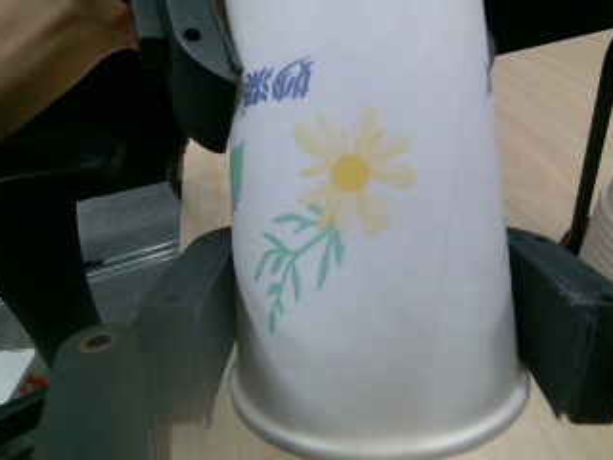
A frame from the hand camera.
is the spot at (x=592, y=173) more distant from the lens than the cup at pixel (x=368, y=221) yes
